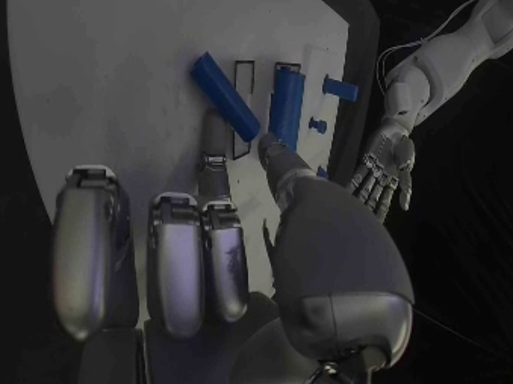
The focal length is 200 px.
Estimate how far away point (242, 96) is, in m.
0.144
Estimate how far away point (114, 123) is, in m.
0.092
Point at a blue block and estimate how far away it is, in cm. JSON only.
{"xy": [286, 97], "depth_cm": 15.6}
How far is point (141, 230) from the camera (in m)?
0.120
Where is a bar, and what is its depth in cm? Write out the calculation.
Position in the image: (226, 94)
Opposite edges: (195, 59), (255, 137)
Span in pixels = √((255 - 195)² + (137 - 59)²) = 98 px
Physical span ≈ 5.8 cm
Distance = focal length · physical span / span in pixels = 200 · 5.8 / 98 = 11.8 cm
